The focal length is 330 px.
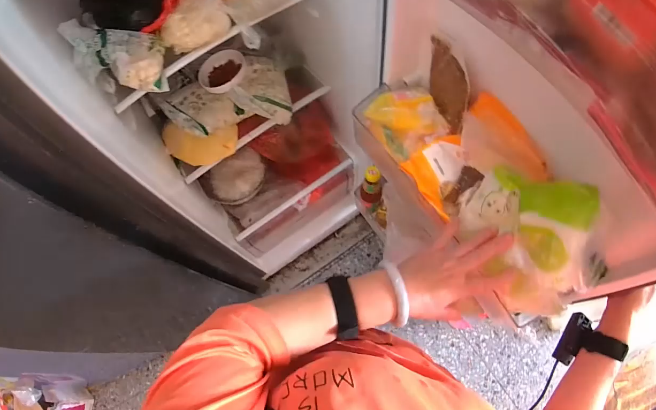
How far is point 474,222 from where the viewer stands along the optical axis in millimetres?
377

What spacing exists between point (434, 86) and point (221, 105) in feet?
1.605

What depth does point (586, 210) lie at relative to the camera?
241 millimetres

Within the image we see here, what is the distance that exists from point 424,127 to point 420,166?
57 millimetres

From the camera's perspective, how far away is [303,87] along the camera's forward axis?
0.818 m

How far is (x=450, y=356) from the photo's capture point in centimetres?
112.8

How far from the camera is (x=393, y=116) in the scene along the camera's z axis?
0.454m

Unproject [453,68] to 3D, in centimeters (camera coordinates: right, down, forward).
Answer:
(17.0, -18.5, 39.7)

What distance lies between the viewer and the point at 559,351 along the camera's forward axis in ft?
1.051

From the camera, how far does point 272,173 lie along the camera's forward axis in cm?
98.7

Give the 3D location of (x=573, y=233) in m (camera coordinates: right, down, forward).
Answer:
(0.238, 0.027, 0.253)

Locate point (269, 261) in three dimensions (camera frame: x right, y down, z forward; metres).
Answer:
(-0.215, 0.210, 1.195)

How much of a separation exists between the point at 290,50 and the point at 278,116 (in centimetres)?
22.2

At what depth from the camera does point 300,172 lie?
1.026 m

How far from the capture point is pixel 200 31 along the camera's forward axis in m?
0.479
